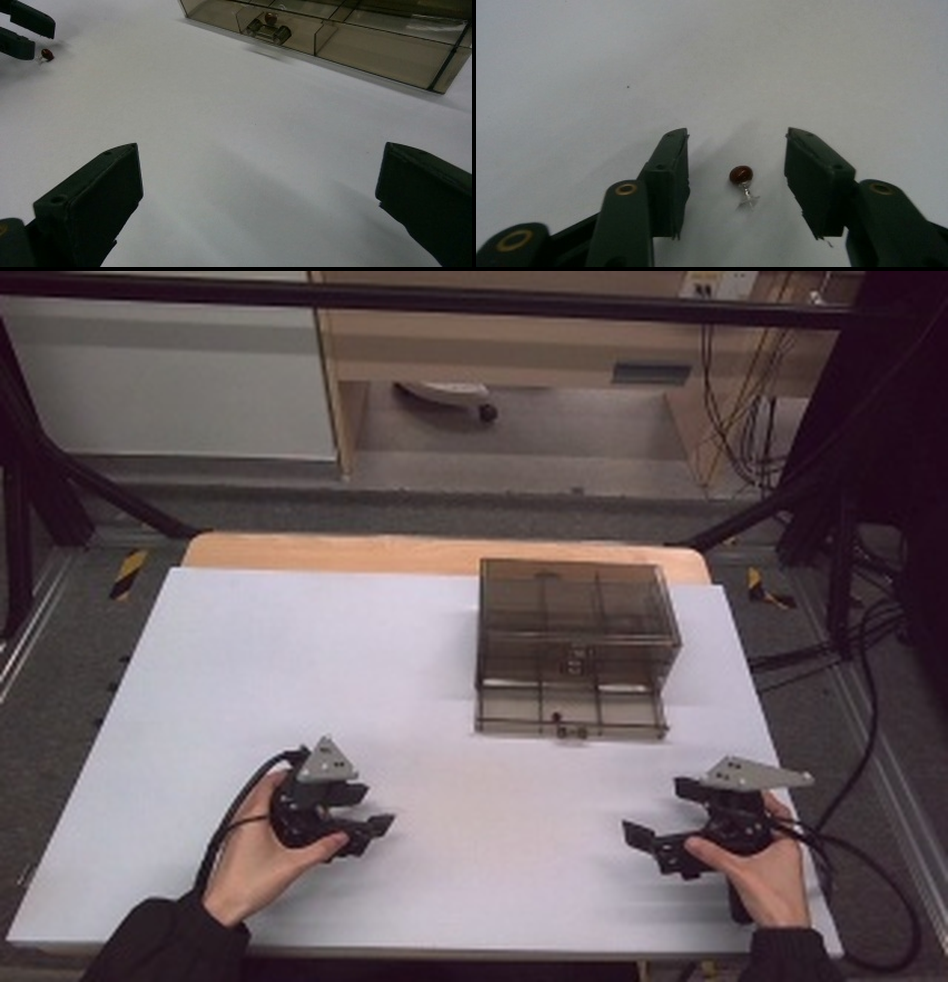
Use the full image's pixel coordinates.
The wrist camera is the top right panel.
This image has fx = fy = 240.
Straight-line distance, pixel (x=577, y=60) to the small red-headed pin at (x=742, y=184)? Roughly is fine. Looks like 12 centimeters.
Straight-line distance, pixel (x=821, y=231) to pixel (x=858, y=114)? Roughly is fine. Looks like 10 centimeters.
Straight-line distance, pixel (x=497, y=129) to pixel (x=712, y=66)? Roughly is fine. Looks like 12 centimeters.
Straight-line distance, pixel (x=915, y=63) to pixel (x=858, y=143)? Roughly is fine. Looks like 9 centimeters.
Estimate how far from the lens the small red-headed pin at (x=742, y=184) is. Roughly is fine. 12 centimeters.
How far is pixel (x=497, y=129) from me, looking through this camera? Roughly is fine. Looks like 12 centimeters.
